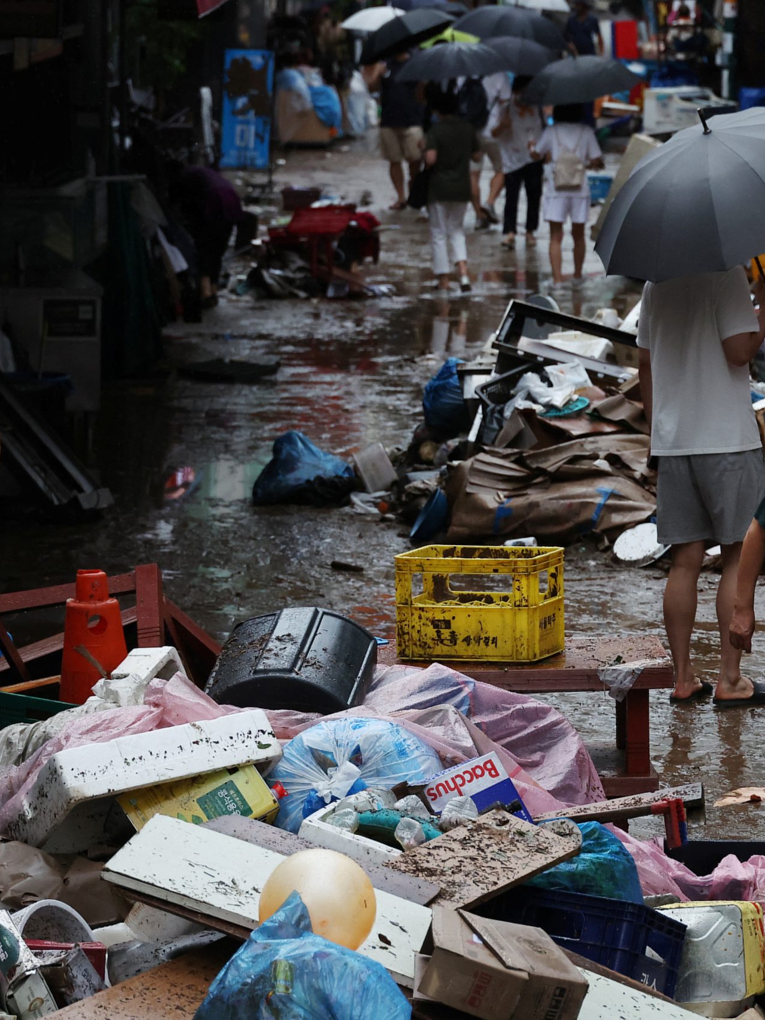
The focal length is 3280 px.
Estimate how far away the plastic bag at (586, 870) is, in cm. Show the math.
Opposite edges: (526, 882), (643, 900)
Actual span: about 30.7 cm
Apparent span = sqrt((643 - 526)^2 + (900 - 882)^2) = 118 px
Distance from the camera = focal length * actual span / apparent span = 3280 * 30.7 / 118 = 853.4 cm
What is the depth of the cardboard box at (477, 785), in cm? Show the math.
Opposite edges: (429, 806), (508, 774)
Actual span: about 25.0 cm
Apparent span = sqrt((508 - 429)^2 + (806 - 774)^2) = 85 px
Distance from the camera = focal length * actual span / apparent span = 3280 * 25.0 / 85 = 964.7 cm
